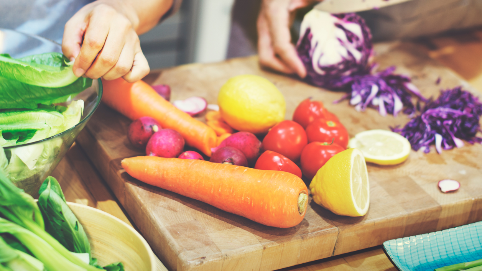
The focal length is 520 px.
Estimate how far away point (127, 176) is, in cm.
52.4
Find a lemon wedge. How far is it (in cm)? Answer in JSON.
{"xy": [343, 184], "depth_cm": 47.0}
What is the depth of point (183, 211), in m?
0.49
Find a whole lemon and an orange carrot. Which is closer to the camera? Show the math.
Whole lemon: at (251, 104), depth ≈ 56.6 cm
Orange carrot: at (228, 186), depth ≈ 48.4 cm
Depths: 48.4 < 56.6
Closer: orange carrot
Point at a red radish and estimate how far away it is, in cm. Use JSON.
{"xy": [244, 145], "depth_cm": 53.3}
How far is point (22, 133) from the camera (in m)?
0.48
